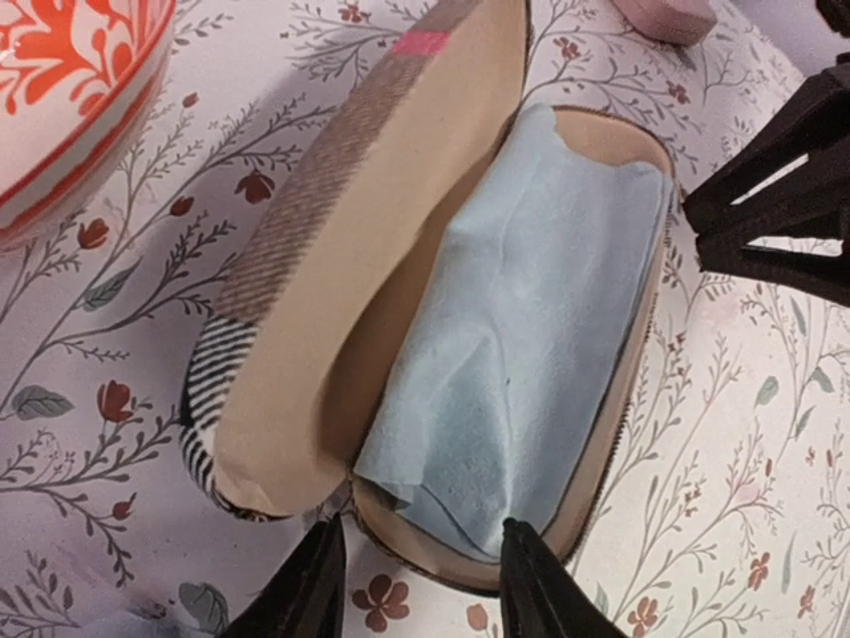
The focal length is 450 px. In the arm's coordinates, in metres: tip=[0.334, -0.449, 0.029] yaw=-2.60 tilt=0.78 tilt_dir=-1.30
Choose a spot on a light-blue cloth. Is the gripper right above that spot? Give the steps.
Light-blue cloth: pixel (526, 342)
Where the gripper would land: (411, 533)
Error right in the image ~ 0.033 m
Error up in the image ~ 0.050 m
Image right, in the arm's axes = (cos(yaw), sin(yaw)) = (cos(-2.60), sin(-2.60)) = (-0.857, -0.516)
Image up, in the arm's axes = (-sin(yaw), cos(yaw)) = (0.516, -0.857)
Move = error right * image right + error up * image up = 0.033 * (-0.857, -0.516) + 0.050 * (0.516, -0.857) = (-0.002, -0.060) m
New position = tip + move = (0.334, -0.449) + (-0.002, -0.060) = (0.332, -0.509) m
Length of the move = sqrt((-0.002)**2 + (-0.060)**2) = 0.060 m
Lined up (within 0.02 m)? 0.060 >= 0.02, so no
